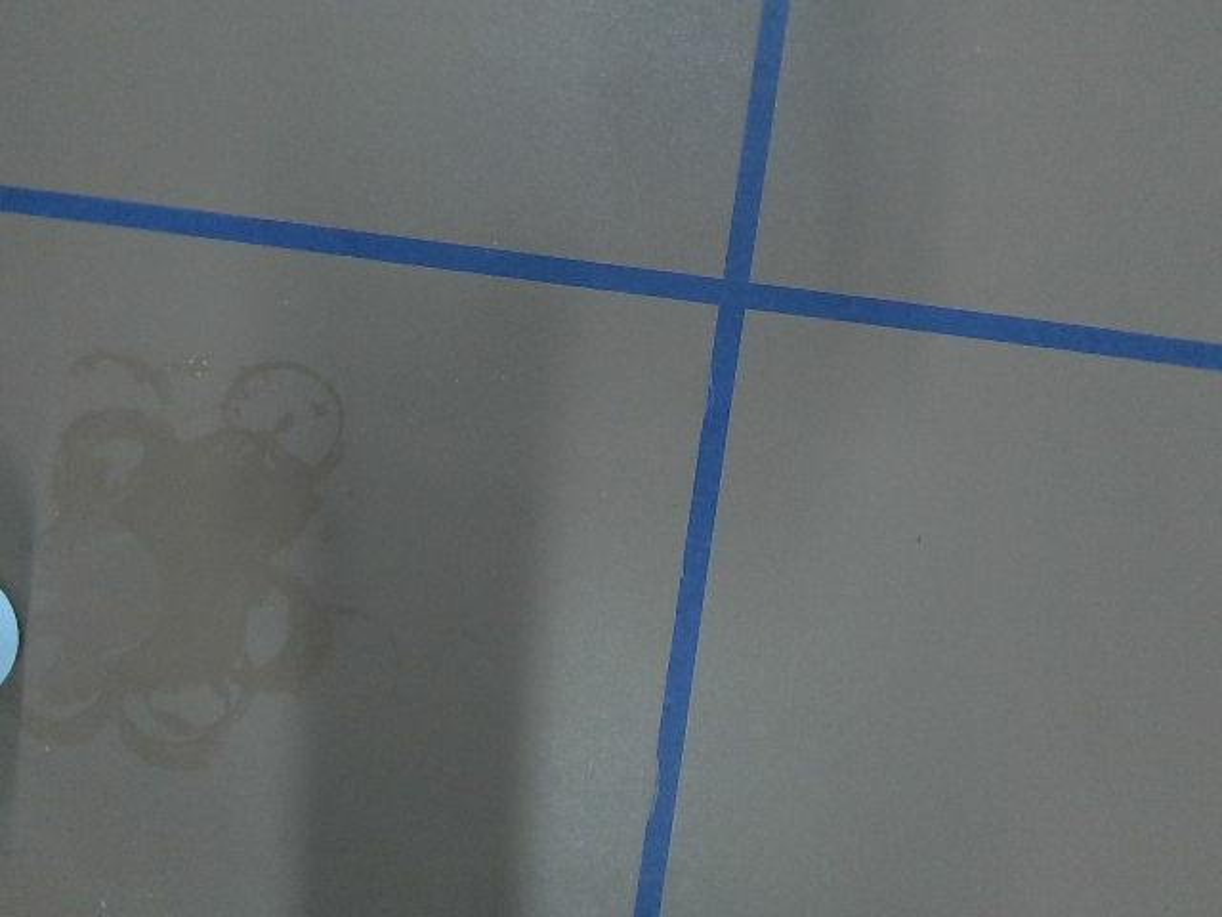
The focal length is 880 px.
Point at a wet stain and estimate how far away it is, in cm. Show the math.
Position in the image: (176, 616)
Edges: (171, 767), (207, 431)
Size in pixels = √((207 - 171)² + (767 - 431)²) = 338 px
Physical size ≈ 13.2 cm
Depth = focal length · physical size / size in pixels = 880 · 13.2 / 338 = 34.4 cm
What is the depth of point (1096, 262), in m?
0.334
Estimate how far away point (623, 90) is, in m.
0.334
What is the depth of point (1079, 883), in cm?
34.3
